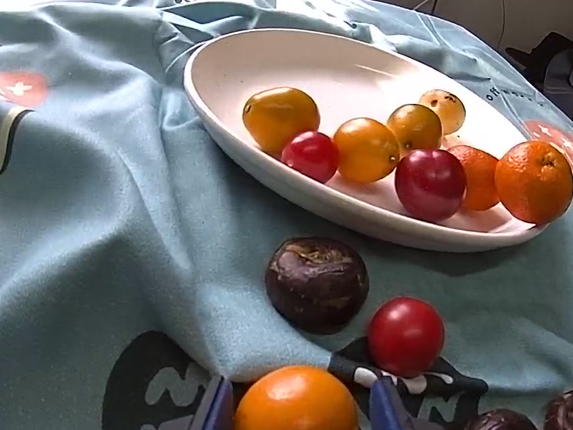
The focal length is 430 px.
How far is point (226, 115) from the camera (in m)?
0.239
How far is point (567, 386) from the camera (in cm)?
17.8
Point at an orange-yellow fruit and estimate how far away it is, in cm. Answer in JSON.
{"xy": [297, 417], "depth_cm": 11.3}
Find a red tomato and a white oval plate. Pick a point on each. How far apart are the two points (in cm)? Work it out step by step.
Red tomato: pixel (405, 329), depth: about 15.3 cm
White oval plate: pixel (351, 77), depth: about 33.2 cm
Gap across the image: about 18.9 cm
Depth gap = 33.2 - 15.3 = 17.9 cm
Straight-line distance = sqrt(gap across the image^2 + depth gap^2) = sqrt(18.9^2 + 17.9^2) = 26.0 cm
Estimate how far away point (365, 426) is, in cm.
15.0
